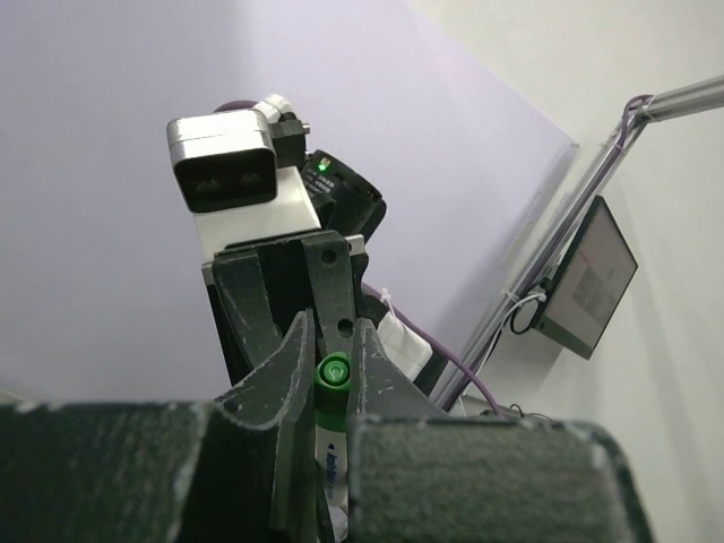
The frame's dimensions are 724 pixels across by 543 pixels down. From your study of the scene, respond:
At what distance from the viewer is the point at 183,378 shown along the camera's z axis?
754 mm

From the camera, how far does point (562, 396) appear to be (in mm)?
928

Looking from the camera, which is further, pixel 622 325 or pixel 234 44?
pixel 622 325

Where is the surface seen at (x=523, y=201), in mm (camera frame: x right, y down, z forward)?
(289, -129, 784)

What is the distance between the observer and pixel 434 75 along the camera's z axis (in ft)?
2.338

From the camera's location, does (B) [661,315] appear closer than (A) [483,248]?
No

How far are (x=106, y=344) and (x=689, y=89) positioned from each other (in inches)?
36.81

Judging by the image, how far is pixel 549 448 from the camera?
32 mm

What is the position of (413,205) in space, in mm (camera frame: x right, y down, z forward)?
(90, -118, 755)

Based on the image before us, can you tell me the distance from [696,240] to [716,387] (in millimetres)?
341

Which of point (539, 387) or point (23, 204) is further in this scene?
point (539, 387)

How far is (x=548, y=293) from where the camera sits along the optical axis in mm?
590

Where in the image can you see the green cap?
(333, 372)

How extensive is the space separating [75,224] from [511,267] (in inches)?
28.95

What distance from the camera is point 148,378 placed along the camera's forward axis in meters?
0.747

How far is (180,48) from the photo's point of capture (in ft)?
2.139

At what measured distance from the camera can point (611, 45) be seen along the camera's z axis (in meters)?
0.755

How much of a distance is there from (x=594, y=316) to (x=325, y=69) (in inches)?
23.53
